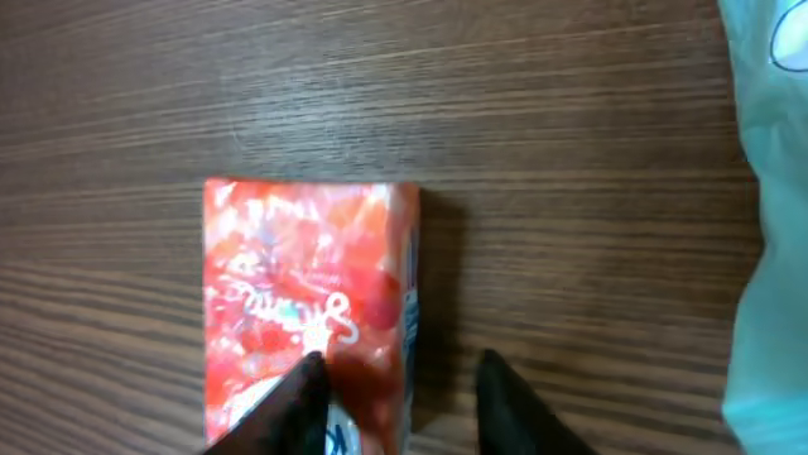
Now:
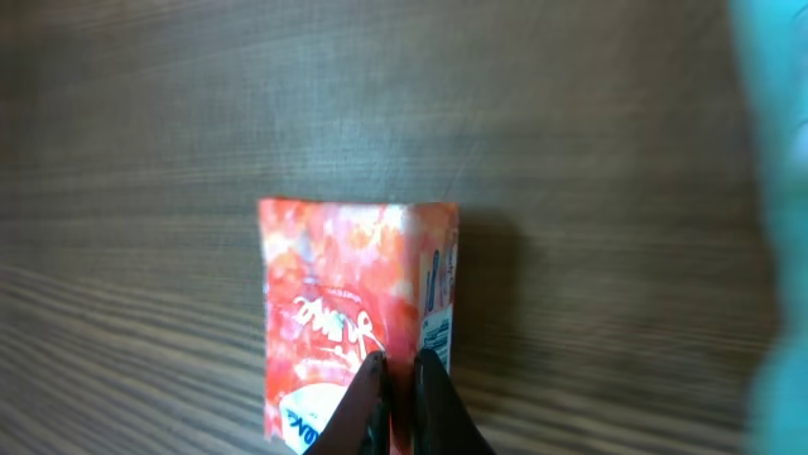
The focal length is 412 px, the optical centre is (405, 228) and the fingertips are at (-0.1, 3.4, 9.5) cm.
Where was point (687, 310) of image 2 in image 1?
[660, 249]
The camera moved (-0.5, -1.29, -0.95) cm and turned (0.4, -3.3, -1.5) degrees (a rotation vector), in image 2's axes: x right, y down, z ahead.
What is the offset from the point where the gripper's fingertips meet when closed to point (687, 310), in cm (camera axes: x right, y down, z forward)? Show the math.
In image 1: (660, 249)
Lens distortion: small
With the camera's turn undone = (660, 249) rotated by (-0.4, 3.3, 1.5) degrees = (693, 260)
Disparity in y = 260 − 310 = -50 px
Pixels from centre = 260 − 228 = 32 px
Depth = (focal length × move down − pixels from centre × move ahead) / disparity = (412 × (-1.29) − 32 × (-0.95)) / (-50) = (-531.48 − (-30.4)) / (-50) = -501.08 / (-50) = 10.0 cm
Right of the camera ≈ 7.0 cm
Down from the camera ≈ 2.0 cm
Offset = (right, down, depth) − fingertips = (7.0, 2.0, 10.0) − (-0.1, 3.4, 9.5) = (7.1, -1.4, 0.5) cm
Between the fingers? no
